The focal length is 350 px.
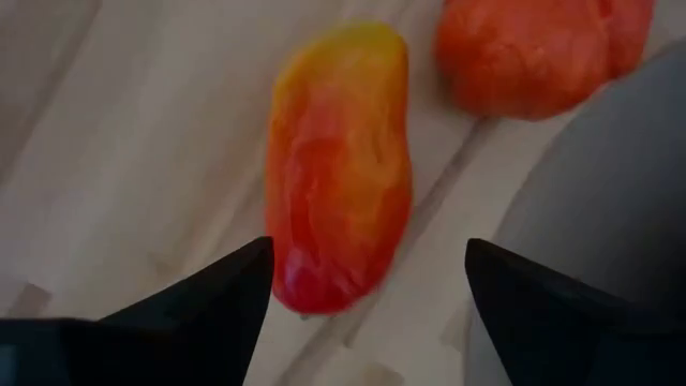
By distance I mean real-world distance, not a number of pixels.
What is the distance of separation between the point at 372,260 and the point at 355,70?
2.64 inches

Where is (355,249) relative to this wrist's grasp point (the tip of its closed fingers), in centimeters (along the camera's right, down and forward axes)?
(-0.7, 0.0, 1.3)

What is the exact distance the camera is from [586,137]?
18.7cm

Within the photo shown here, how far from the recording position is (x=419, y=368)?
0.659 feet

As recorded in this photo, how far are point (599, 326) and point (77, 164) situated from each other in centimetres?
19.9

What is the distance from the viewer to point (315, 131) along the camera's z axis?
0.390ft

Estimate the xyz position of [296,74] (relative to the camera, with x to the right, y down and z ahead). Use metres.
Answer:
(-0.018, -0.044, 0.125)

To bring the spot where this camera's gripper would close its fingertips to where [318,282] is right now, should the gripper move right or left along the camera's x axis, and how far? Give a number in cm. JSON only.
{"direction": "left", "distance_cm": 2.0}

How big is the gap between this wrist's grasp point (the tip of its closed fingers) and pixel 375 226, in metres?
0.016

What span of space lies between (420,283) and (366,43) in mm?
128

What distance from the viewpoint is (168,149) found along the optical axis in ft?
0.535

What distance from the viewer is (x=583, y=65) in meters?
0.118

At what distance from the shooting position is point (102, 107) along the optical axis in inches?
6.16

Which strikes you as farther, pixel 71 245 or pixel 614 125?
pixel 614 125

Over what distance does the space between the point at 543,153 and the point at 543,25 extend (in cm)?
8.8

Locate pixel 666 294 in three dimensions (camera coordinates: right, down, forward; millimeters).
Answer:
(198, 60, 212)

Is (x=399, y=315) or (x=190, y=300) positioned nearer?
(x=190, y=300)

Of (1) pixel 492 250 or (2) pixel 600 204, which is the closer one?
(1) pixel 492 250

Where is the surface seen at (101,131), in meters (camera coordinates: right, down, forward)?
(-0.112, -0.030, 0.158)

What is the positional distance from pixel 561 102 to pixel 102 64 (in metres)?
0.190

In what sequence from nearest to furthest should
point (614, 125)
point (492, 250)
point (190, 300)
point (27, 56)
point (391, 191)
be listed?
point (190, 300) < point (492, 250) < point (391, 191) < point (27, 56) < point (614, 125)

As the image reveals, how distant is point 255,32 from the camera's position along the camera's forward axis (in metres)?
0.159

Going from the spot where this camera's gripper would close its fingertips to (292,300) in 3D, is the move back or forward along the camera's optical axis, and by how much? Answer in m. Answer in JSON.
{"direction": "forward", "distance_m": 0.022}

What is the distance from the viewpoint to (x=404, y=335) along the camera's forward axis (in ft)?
0.643

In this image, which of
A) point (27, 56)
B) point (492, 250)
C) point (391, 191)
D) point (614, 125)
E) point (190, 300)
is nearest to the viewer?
point (190, 300)

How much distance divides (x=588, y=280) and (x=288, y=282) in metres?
0.182

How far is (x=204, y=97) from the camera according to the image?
16.1cm
